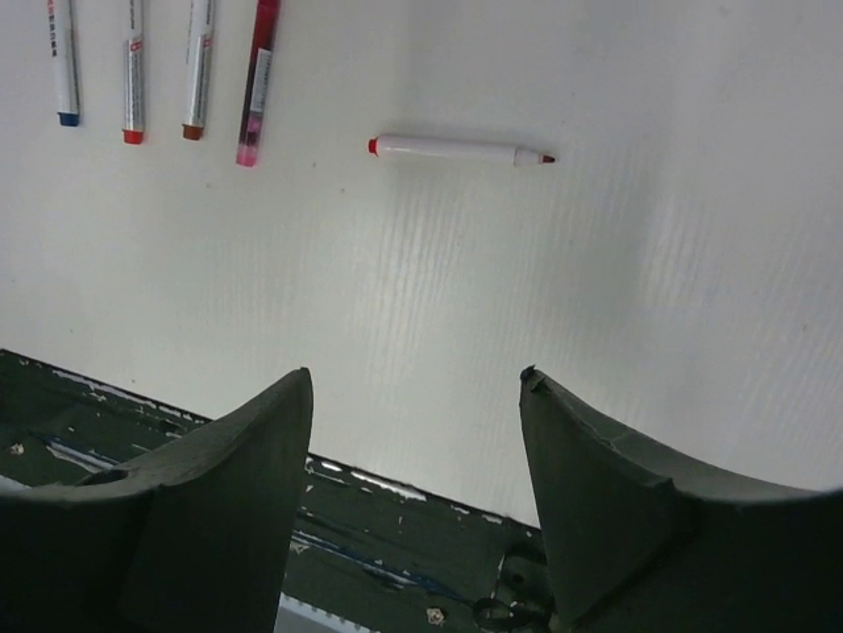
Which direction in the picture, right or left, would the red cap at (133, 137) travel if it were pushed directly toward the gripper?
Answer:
Right.
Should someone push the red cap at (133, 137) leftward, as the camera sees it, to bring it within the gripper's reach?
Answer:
No.
